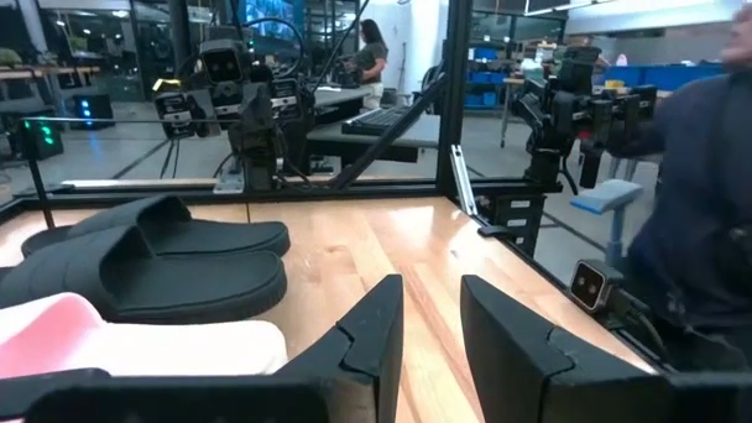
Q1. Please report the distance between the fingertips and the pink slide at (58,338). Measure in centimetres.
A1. Roughly 25.2 cm

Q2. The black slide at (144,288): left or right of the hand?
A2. Left

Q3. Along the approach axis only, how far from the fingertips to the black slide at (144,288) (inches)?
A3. Roughly 6.9 in

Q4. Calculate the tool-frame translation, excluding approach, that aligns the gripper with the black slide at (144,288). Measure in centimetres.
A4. Left 20.8 cm; down 9.5 cm

